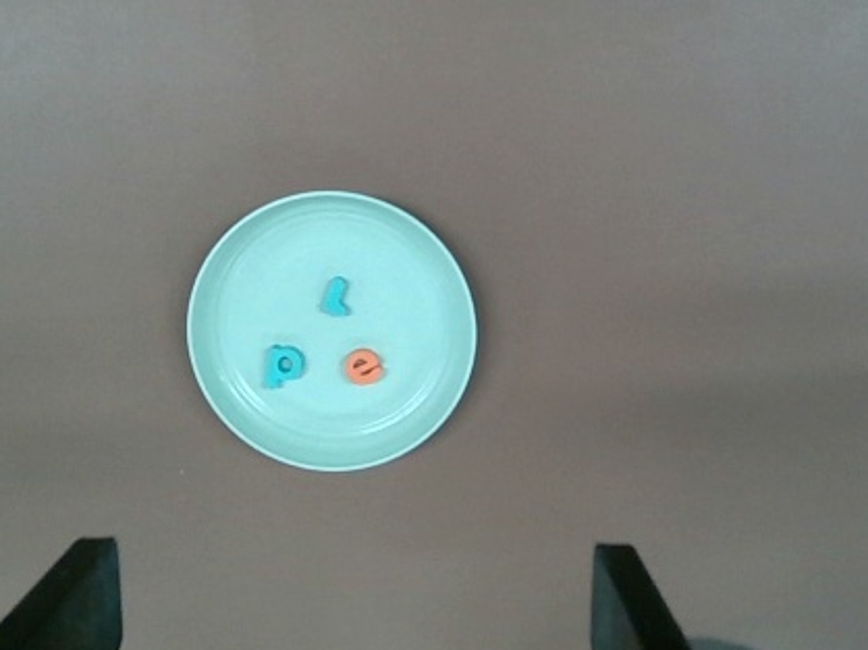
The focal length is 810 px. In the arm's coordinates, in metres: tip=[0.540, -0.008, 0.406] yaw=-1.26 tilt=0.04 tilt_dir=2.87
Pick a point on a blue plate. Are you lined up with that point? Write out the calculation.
Blue plate: pixel (331, 322)
Where the gripper would land: (409, 267)
Offset right in the image ≈ -0.056 m
Offset up in the image ≈ -0.041 m
Image right, in the arm's axes = (cos(yaw), sin(yaw)) = (cos(-1.26), sin(-1.26)) = (0.306, -0.952)
Image up, in the arm's axes = (-sin(yaw), cos(yaw)) = (0.952, 0.306)
Move = offset right · image right + offset up · image up = -0.056 · (0.306, -0.952) + (-0.041) · (0.952, 0.306) = (-0.056, 0.041) m
New position = tip + move = (0.540, -0.008) + (-0.056, 0.041) = (0.484, 0.033) m
Length of the move = √((-0.056)² + 0.041²) = 0.069 m
Lined up (within 0.02 m)? 0.069 ≥ 0.02, so no
